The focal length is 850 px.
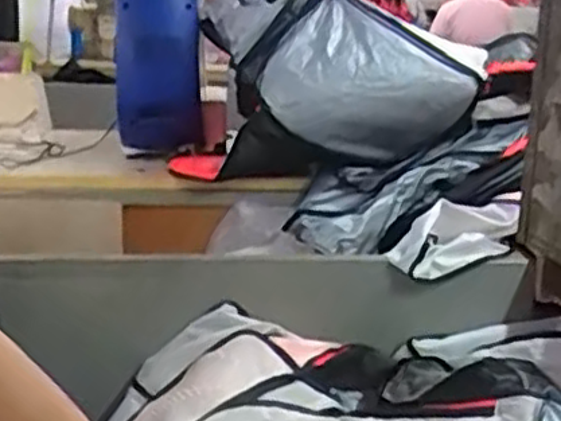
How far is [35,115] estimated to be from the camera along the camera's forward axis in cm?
174.1

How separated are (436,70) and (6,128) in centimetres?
89.0

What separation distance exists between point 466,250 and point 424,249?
8.6cm

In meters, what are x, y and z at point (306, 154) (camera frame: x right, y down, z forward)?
(0.046, -0.101, 1.518)

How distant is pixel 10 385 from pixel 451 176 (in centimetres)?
120.6

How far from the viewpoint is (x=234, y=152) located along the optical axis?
60.93 inches

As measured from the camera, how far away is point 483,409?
0.89 meters

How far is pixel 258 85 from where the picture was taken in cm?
146.9

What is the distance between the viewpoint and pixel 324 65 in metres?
1.42

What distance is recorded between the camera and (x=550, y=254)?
0.32m

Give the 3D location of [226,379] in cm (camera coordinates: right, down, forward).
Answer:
(-7.1, 22.3, 113.2)

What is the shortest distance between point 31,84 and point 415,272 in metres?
0.95

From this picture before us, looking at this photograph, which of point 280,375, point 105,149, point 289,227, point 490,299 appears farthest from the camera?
point 105,149

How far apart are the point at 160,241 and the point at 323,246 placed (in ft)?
1.09

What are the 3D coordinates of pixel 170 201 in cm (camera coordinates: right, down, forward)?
(-20.1, -1.7, 156.8)

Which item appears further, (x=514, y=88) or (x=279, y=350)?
(x=514, y=88)

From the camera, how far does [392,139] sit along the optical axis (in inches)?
57.72

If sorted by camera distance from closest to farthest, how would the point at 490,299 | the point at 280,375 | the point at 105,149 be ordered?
the point at 280,375, the point at 490,299, the point at 105,149

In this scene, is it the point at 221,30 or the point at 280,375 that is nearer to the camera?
the point at 280,375

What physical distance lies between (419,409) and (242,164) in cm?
68.5

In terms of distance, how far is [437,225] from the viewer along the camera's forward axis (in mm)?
1318

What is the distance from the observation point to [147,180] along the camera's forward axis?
1644mm
